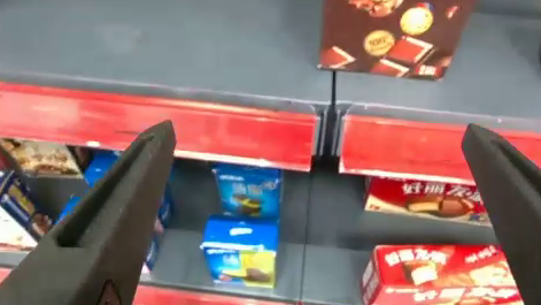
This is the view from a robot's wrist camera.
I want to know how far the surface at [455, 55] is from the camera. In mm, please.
Roughly 268 millimetres
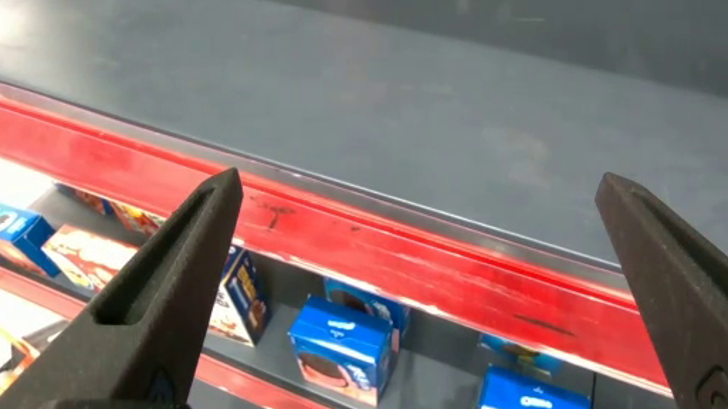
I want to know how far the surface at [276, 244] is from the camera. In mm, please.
Roughly 217 millimetres
